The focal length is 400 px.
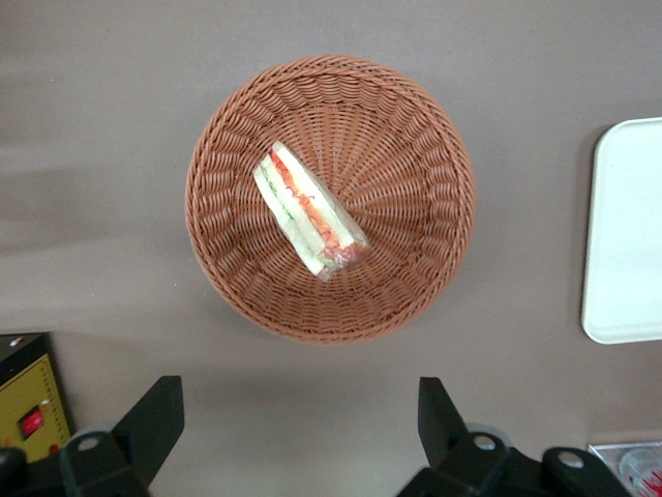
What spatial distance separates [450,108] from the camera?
43.2cm

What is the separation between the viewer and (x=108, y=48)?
16.35 inches

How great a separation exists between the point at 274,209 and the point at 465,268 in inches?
9.53

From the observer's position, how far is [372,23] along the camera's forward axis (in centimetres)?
41.0

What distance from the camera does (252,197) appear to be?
1.453ft

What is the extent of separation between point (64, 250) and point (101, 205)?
0.07 metres

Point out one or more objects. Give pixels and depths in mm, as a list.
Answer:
- sandwich (309,214): 361 mm
- basket (437,154): 408 mm

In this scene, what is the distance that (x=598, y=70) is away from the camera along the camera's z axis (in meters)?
0.42

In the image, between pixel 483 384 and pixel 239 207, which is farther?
pixel 483 384

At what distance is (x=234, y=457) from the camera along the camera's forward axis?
1.803ft

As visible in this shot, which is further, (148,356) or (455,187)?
(148,356)

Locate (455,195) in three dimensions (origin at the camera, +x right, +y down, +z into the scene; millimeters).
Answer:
(124, -60, 408)

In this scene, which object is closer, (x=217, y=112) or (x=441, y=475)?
(x=441, y=475)

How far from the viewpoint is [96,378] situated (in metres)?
0.52

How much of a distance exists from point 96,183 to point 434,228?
38.3 centimetres

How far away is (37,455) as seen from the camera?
1.527 feet

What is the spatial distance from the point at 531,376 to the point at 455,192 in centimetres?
28.2

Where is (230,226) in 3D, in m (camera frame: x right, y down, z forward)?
(-0.116, -0.031, 0.450)
